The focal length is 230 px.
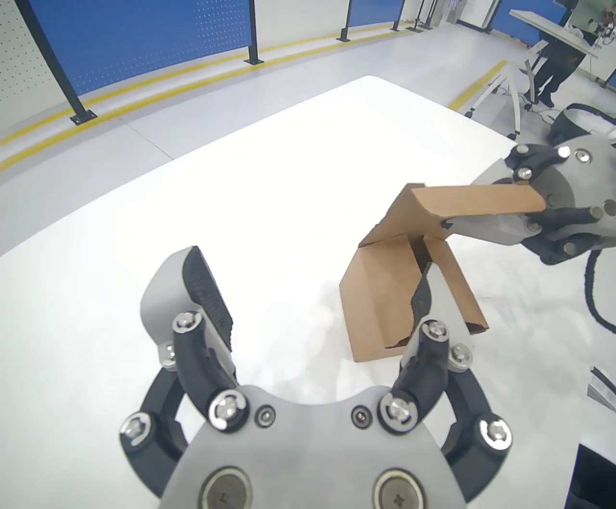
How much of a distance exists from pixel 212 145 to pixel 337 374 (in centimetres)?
37.4

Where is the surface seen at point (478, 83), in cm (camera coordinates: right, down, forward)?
(182.3, -190.7, 238.7)

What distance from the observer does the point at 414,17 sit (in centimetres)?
332.1

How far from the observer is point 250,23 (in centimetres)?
165.8

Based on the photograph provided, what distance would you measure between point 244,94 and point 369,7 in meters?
2.21

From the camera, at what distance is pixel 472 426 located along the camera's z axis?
2.44 inches

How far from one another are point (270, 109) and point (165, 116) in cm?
69.4

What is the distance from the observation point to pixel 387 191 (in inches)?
13.78

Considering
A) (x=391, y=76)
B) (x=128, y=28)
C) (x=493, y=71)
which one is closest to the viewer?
(x=128, y=28)

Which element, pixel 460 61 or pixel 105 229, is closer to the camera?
pixel 105 229

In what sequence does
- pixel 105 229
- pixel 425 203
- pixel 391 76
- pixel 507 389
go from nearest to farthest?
pixel 425 203
pixel 507 389
pixel 105 229
pixel 391 76

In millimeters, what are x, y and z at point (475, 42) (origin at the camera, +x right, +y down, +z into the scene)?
(2690, -3529, 3458)

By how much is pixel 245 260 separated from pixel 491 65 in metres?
4.44

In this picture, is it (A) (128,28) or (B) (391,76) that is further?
(B) (391,76)

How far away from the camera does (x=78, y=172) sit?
3.700 ft

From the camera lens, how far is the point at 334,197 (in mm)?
329

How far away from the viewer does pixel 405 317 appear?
14.9 cm

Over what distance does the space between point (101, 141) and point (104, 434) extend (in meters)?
1.74

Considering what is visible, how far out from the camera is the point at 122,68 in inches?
52.43

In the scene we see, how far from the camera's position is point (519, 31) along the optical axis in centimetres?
348.9

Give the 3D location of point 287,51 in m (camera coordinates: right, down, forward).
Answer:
(-0.248, -1.927, 2.092)

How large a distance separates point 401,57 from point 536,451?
344.0 centimetres

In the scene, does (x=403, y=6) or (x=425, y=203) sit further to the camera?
(x=403, y=6)
